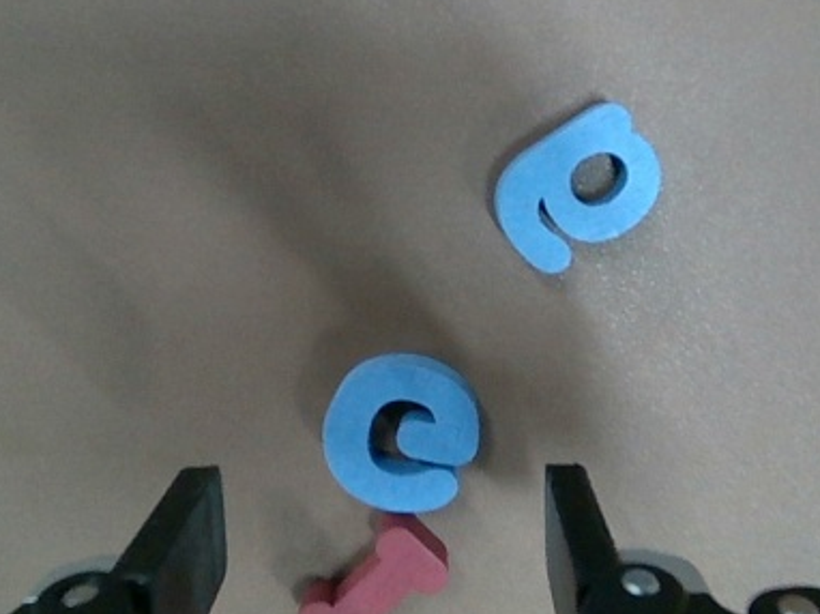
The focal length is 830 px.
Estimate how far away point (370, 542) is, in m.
0.176
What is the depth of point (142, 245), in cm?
16.7
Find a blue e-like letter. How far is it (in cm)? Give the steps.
Location: (402, 432)
Opposite edges: (366, 502), (437, 362)
Apparent span = √((437 − 366)² + (502 − 362)²) = 157 px
Actual span ≈ 3.3 cm
Depth = focal length × actual span ÷ apparent span = 830 × 3.3 ÷ 157 = 17.4 cm
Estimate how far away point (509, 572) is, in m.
0.177
